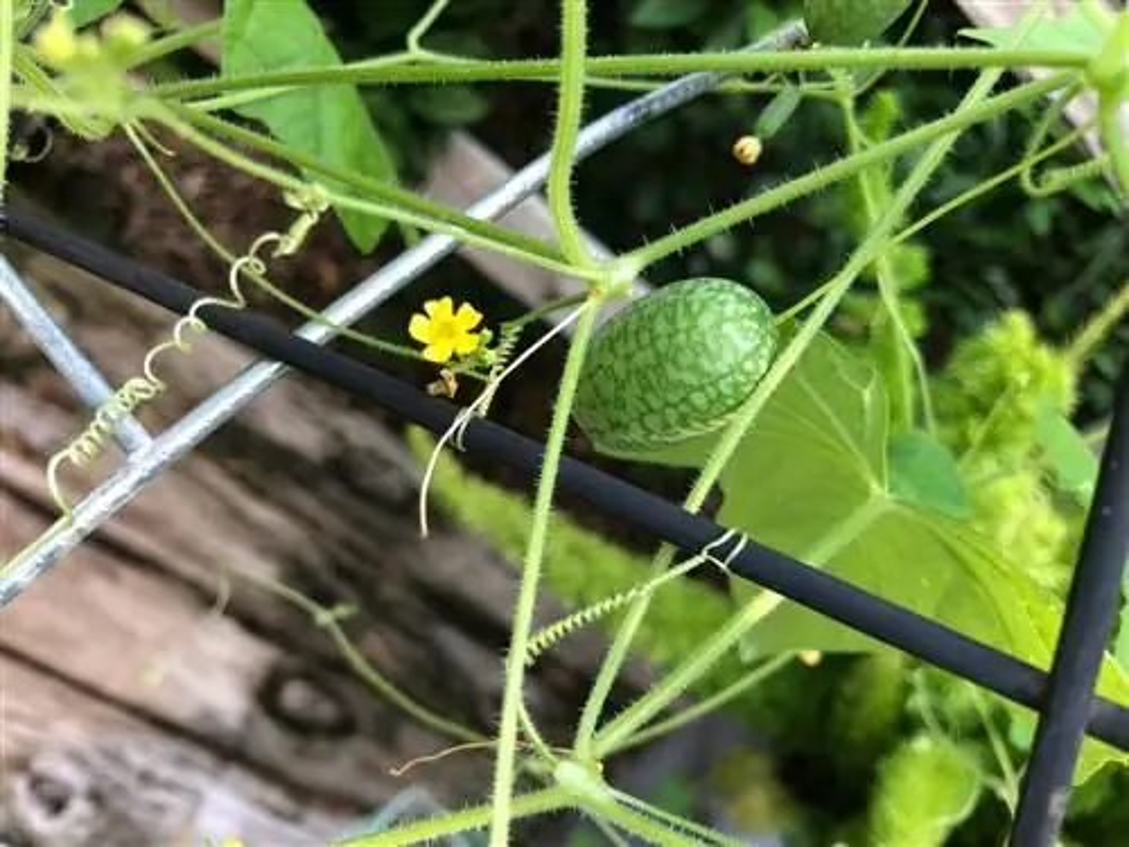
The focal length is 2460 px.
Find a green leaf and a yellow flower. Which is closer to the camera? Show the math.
Green leaf: at (1066, 452), depth: about 37.3 cm
Yellow flower: at (445, 330), depth: about 29.6 cm
Comparison: 29.6 < 37.3
Answer: yellow flower
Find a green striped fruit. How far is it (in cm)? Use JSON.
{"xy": [674, 364], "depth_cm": 28.6}
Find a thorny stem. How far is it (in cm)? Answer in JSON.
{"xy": [622, 68], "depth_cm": 27.4}
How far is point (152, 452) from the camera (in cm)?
30.4
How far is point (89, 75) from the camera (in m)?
0.216
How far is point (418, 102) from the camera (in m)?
0.505
